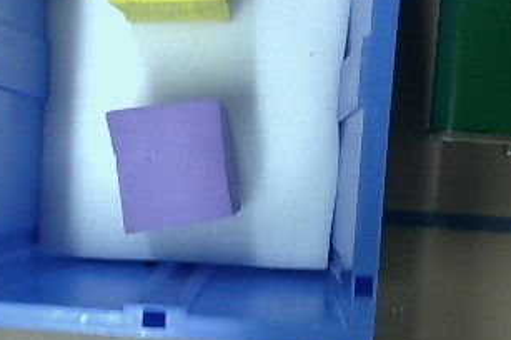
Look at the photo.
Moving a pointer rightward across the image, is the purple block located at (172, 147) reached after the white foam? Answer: no
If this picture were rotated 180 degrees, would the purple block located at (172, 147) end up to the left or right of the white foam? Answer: right
